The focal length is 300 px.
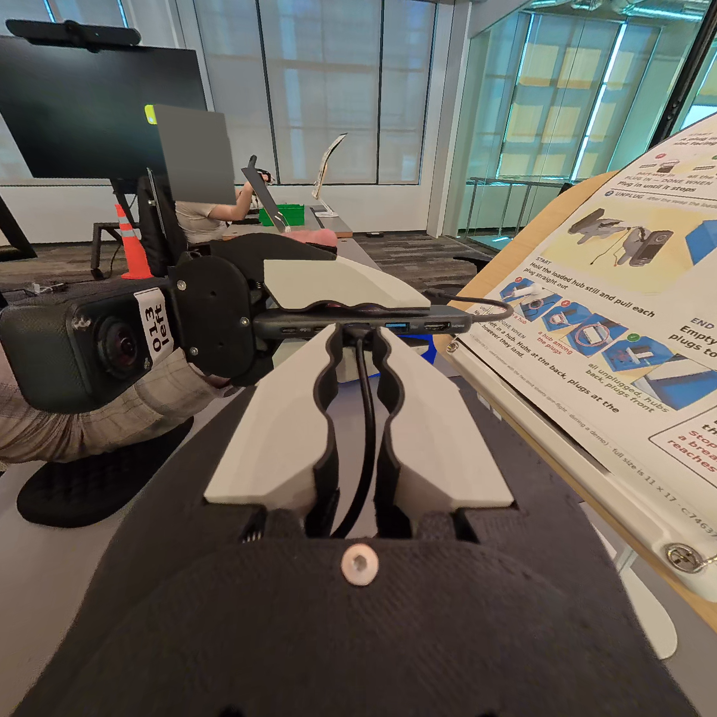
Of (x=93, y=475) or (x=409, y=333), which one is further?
(x=93, y=475)

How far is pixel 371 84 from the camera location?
4.16 meters

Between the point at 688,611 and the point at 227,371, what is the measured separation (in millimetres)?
431

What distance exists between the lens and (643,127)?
4718 mm

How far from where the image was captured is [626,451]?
166mm

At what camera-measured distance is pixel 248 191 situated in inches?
72.19

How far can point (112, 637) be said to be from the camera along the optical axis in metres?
0.04

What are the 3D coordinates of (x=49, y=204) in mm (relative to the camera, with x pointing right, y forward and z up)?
(-3915, 3806, 1954)

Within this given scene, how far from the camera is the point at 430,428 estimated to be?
0.263 ft

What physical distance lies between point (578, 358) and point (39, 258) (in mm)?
5360

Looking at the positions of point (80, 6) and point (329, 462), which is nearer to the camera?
point (329, 462)

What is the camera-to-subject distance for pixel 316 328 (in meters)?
0.16

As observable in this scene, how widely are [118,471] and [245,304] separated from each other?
0.33m

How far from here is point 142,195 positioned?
1.77m

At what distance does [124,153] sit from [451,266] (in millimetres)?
3536

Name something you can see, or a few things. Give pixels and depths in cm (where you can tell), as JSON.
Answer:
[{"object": "dark hub", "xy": [362, 324], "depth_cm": 15.6}, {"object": "black cable", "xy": [369, 421]}, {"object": "slanted instruction board", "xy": [582, 349], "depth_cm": 22.2}]

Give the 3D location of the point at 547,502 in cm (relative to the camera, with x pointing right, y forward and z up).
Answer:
(4.0, 6.3, -3.0)

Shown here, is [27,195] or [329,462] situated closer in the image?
[329,462]
